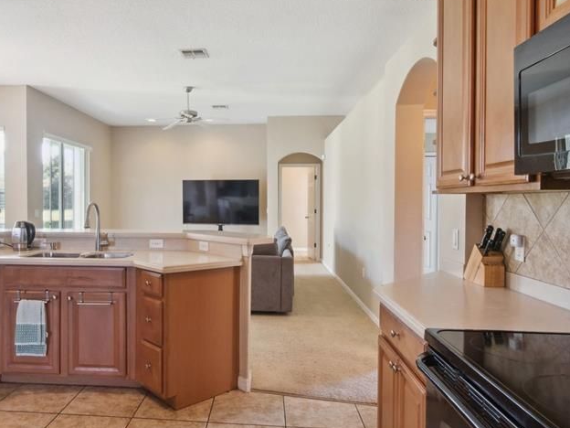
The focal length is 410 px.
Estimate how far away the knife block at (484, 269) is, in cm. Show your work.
Edges: (476, 246), (476, 284)
Physical span ≈ 18.3 cm
Span in pixels = 284 - 246 = 38 px
Distance = focal length × physical span / span in pixels = 410 × 18.3 / 38 = 197.4 cm
